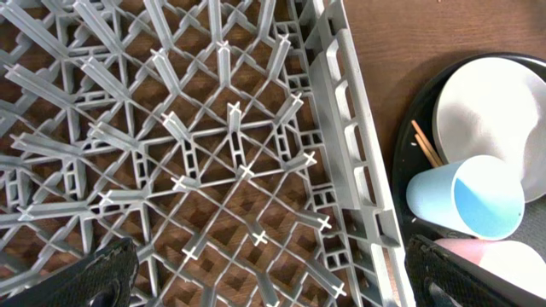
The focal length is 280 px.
Camera-to-plate at pixel (485, 111) range in centimeters? Leave out the unit.
36.4
closest to cam between the rack wall at pixel (345, 119) and the point at (262, 109)?
rack wall at pixel (345, 119)
what depth is the blue cup at pixel (469, 200) at
Give it in centimeters. Leave out the unit.
29.7
